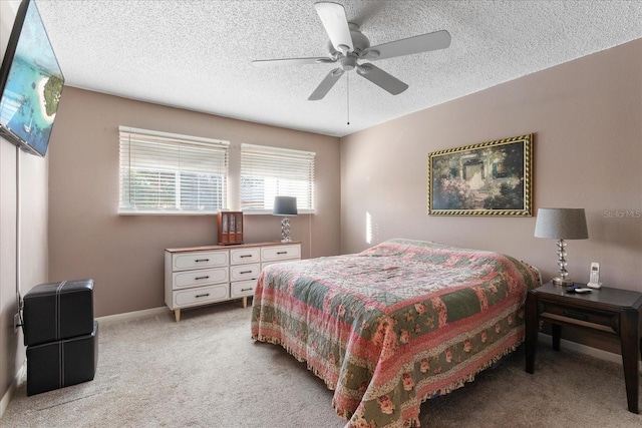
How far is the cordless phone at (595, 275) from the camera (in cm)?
236.5
